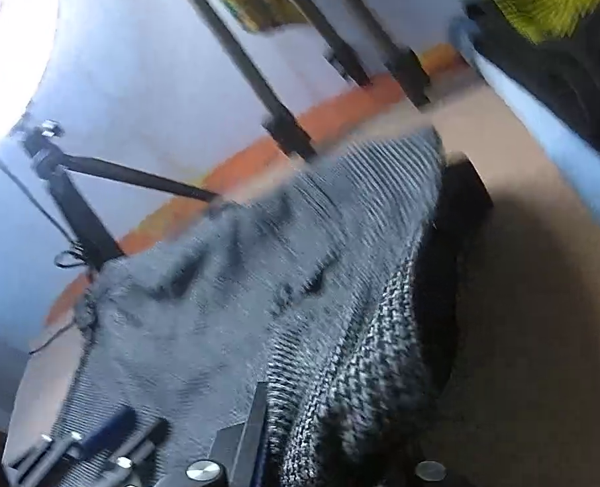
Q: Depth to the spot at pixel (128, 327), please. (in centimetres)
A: About 30.0 cm from the camera.
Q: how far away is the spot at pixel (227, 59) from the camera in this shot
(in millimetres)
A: It's about 372 mm away.
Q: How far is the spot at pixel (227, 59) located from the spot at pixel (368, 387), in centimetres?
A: The distance is about 37.2 cm.
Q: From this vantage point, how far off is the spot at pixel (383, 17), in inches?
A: I'd estimate 13.3 in.
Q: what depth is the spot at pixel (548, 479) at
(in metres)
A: Looks like 0.103 m.
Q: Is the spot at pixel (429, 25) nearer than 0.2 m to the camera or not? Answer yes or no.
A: No.
